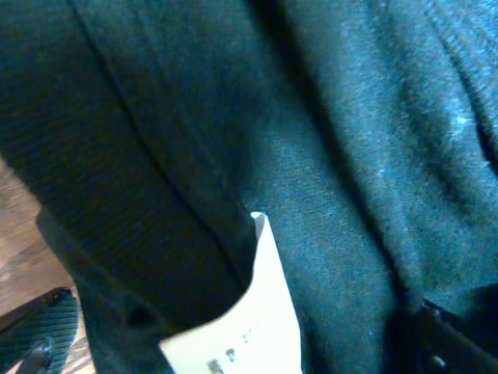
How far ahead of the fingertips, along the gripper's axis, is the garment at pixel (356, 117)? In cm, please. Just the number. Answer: 3.4
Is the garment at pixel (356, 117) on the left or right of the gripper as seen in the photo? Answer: right
